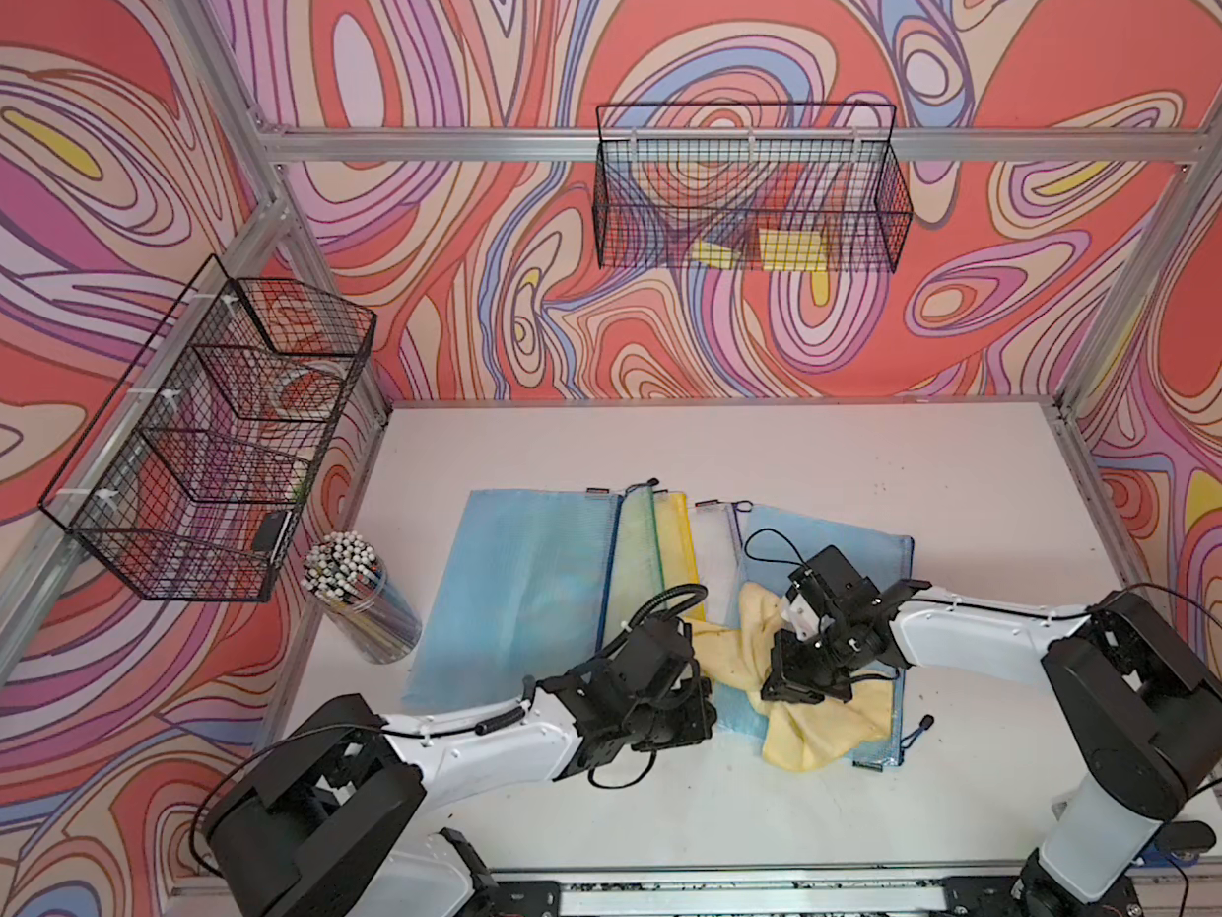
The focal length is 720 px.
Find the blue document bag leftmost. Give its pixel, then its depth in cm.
(523, 583), 101.3 cm
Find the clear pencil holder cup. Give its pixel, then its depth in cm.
(345, 574), 80.9 cm
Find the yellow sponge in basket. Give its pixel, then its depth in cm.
(794, 247), 93.2 cm
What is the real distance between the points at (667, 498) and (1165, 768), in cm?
73.6
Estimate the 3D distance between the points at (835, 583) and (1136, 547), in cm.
62.7
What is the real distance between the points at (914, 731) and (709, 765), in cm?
25.2
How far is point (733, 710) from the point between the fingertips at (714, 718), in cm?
3.3
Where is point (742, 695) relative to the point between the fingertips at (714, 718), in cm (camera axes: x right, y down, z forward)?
3.5, -1.7, 3.3
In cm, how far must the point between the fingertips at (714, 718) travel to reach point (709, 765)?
5.6
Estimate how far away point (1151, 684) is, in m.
0.519
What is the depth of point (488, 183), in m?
0.975
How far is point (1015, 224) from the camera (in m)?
1.032
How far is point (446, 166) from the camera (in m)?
0.954
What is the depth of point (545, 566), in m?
1.023
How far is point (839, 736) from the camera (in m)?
0.836
